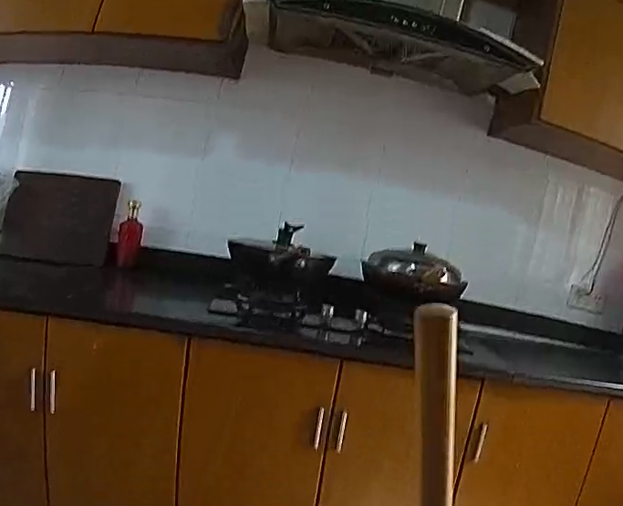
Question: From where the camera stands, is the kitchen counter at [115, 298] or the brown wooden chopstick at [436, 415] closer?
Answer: brown wooden chopstick

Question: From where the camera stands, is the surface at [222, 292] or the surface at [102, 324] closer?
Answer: surface at [102, 324]

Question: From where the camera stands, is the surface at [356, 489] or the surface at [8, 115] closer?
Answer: surface at [356, 489]

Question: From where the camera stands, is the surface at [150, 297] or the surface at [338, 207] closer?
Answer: surface at [150, 297]

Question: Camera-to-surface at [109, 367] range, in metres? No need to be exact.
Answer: 1.3

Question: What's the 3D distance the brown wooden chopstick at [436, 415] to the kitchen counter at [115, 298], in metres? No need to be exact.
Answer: 1.4

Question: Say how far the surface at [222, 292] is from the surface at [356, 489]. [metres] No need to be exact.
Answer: 0.7

